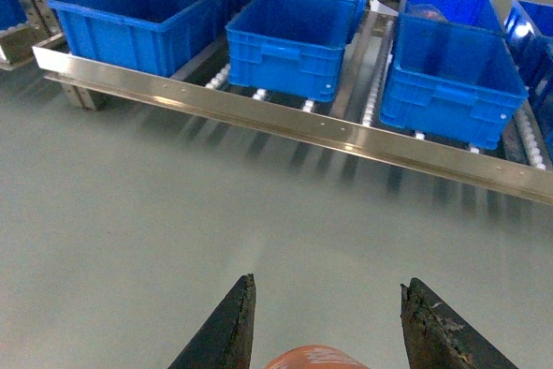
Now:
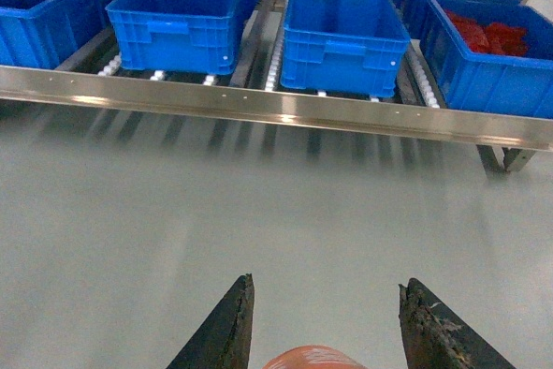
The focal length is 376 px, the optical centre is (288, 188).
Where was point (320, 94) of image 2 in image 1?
[418, 136]
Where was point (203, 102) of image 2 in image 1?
[299, 127]
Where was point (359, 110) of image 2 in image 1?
[457, 158]
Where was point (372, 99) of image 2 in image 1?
[472, 149]
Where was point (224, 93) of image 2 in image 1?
[322, 121]
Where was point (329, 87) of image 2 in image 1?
[429, 130]
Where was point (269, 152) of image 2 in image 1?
[349, 180]
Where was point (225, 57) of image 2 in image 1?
[328, 85]
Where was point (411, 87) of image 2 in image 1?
[516, 142]
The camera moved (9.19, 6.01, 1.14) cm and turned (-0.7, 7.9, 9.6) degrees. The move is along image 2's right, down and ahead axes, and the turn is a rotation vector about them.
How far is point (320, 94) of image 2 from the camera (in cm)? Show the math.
Match in image 1: (418, 136)
Lens distortion: small
Corrected for the turn = (418, 136) rotated by (0.7, -7.9, -9.6) degrees = (352, 117)
Parallax in x = 352 - 320 = 32 px
Pixels from centre = 352 - 288 = 64 px
Depth = (focal length × move right - pixels from centre × move ahead) / parallax = (376 × 9.19 - 64 × 1.14) / 32 = (3455.44 - 72.96) / 32 = 3382.48 / 32 = 105.7 cm
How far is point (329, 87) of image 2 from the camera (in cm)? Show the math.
Match in image 1: (429, 130)
Lens distortion: small
Corrected for the turn = (429, 130) rotated by (0.7, -7.9, -9.6) degrees = (362, 110)
Parallax in x = 362 - 329 = 33 px
Pixels from centre = 362 - 288 = 74 px
Depth = (focal length × move right - pixels from centre × move ahead) / parallax = (376 × 9.19 - 74 × 1.14) / 33 = (3455.44 - 84.36) / 33 = 3371.08 / 33 = 102.2 cm
